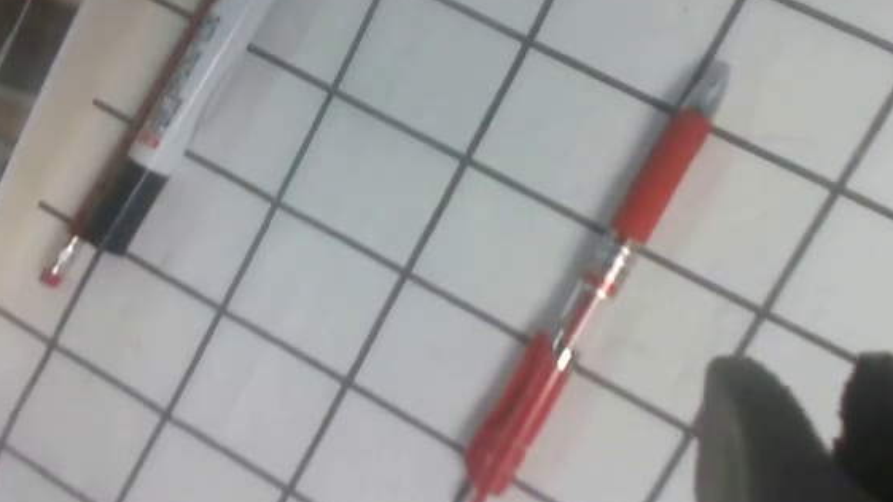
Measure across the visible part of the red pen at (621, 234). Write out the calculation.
Real size ≈ 14.5 cm
Edges: (473, 493), (720, 62)
Apparent size = sqrt((720 - 473)^2 + (493 - 62)^2) = 497 px
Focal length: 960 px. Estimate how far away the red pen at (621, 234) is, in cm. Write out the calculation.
Distance = focal length * real size / apparent size = 960 * 14.5 / 497 = 28.0 cm
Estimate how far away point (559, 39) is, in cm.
28.8
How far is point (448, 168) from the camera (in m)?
0.298
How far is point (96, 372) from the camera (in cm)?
32.7
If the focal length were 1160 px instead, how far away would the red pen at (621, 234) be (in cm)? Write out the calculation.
Distance = focal length * real size / apparent size = 1160 * 14.5 / 497 = 33.8 cm
